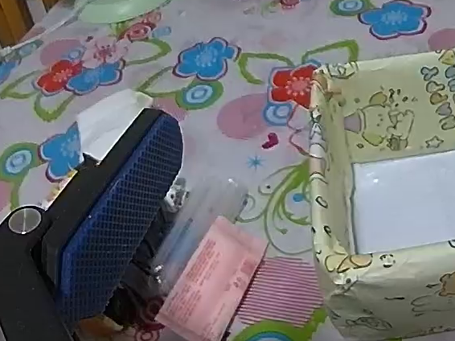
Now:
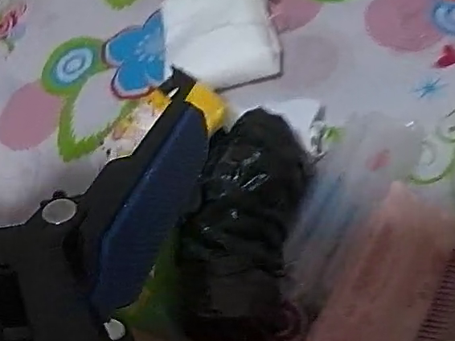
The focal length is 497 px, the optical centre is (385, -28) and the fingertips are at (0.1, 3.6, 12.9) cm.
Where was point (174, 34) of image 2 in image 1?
[85, 136]
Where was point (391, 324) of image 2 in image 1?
[214, 301]
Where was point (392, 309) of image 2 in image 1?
[214, 291]
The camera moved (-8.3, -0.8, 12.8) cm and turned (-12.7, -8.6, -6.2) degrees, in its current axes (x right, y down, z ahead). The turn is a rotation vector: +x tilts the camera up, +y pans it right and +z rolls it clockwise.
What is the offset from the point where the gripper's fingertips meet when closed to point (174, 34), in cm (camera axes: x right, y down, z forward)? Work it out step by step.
Same point in image 1: (85, 136)
Lens distortion: too large to triangulate
Estimated depth ≈ 29.3 cm
Right of the camera ≈ -13.3 cm
Down from the camera ≈ 3.9 cm
Offset = (right, down, depth) - fingertips = (-13.3, 3.9, 29.3) - (0.1, 3.6, 12.9) = (-13.4, 0.3, 16.4) cm
If I closed now, would that point be between the fingertips? no
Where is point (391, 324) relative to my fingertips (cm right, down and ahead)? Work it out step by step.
Same point in image 1: (214, 301)
Lens distortion: too large to triangulate
Estimated depth ≈ 15.7 cm
Right of the camera ≈ 0.3 cm
Down from the camera ≈ 13.6 cm
Offset = (right, down, depth) - fingertips = (0.3, 13.6, 15.7) - (0.1, 3.6, 12.9) = (0.2, 10.0, 2.8) cm
If I closed now, would that point be between the fingertips? no
